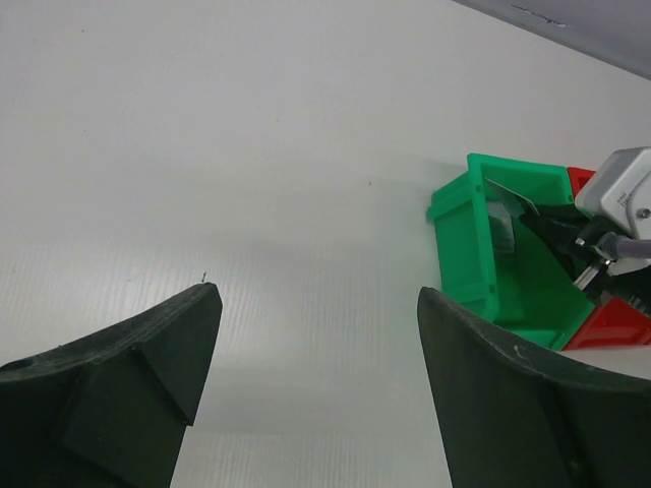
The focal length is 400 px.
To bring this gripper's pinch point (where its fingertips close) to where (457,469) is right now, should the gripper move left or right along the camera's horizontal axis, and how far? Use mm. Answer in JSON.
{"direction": "right", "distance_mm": 38}

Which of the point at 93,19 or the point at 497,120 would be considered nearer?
the point at 93,19

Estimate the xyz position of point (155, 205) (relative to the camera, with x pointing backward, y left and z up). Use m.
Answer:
(-0.339, 0.148, 0.030)

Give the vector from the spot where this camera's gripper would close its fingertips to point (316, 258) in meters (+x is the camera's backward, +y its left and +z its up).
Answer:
(-0.221, 0.005, 0.000)

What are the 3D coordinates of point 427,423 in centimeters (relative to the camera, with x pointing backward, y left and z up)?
(-36.3, -9.3, -16.9)

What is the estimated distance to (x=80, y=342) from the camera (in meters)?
0.088

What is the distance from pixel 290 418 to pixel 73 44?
37.9 centimetres

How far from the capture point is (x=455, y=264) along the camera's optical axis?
1.198 feet

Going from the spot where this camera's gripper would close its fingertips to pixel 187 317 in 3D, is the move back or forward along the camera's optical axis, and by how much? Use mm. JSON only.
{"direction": "back", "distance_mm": 34}

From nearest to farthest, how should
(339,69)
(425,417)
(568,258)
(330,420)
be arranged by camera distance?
(568,258), (330,420), (425,417), (339,69)

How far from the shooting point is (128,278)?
1.048ft

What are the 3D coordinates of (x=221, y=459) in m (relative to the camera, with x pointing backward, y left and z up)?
(-0.306, 0.083, -0.171)

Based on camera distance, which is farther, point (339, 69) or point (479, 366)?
point (339, 69)

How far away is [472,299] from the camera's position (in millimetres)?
331

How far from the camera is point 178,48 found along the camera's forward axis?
383 mm

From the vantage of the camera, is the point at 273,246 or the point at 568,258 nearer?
the point at 568,258

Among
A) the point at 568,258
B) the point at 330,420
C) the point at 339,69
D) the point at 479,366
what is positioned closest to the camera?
the point at 479,366

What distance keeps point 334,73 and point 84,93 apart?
0.243m

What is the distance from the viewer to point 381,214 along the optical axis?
405 millimetres

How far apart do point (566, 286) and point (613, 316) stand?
12.5cm

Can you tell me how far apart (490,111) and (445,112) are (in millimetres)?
71

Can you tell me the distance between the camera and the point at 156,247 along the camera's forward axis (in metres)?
0.331

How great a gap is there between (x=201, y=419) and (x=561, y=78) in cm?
62.6

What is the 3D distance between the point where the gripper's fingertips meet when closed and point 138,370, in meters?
0.074

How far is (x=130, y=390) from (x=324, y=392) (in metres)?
0.279

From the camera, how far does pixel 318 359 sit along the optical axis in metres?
0.348

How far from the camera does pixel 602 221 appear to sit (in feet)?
0.693
